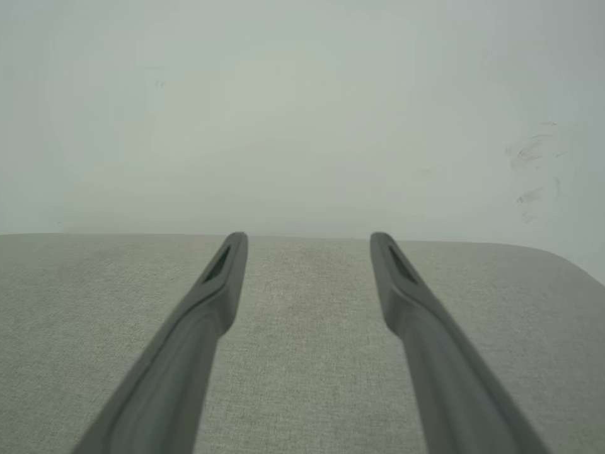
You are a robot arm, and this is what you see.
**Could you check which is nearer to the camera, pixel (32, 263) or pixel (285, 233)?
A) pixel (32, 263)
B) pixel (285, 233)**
A) pixel (32, 263)

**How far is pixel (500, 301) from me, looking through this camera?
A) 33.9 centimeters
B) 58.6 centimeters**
A) 33.9 centimeters

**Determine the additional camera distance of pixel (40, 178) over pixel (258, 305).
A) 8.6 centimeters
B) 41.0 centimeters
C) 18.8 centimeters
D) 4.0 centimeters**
B) 41.0 centimeters

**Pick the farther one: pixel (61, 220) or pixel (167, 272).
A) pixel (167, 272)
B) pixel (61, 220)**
B) pixel (61, 220)

